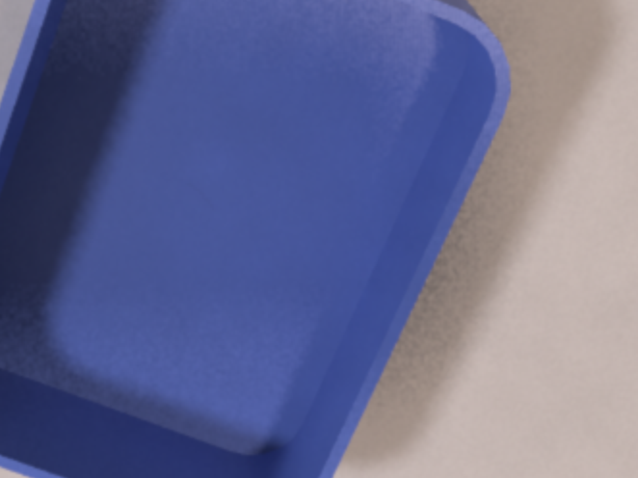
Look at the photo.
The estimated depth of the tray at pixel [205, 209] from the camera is 23.7 centimeters.
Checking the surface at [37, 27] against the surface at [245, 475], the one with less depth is the surface at [37, 27].
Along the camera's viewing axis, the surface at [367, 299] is 23.7 centimeters out.
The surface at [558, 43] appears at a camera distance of 23.3 centimeters.
